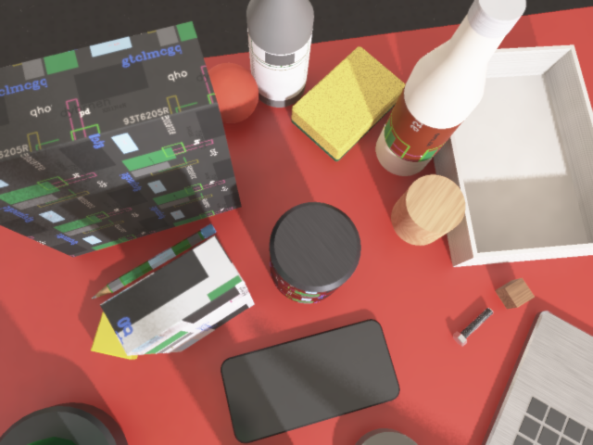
Comparing the pencil at column 157, row 260 and the bottle at column 445, row 88, the more distant object is the pencil.
From the pencil at column 157, row 260 to the bolt at column 472, row 327 it is 0.317m.
The distance between the lens and pixel column 436, row 231 is 0.431m.
Between the block at column 514, row 293 and pixel column 352, row 257, the one lying at greater depth is the block at column 514, row 293.
The estimated depth of pixel column 346, row 128 from the camera is 0.482m.
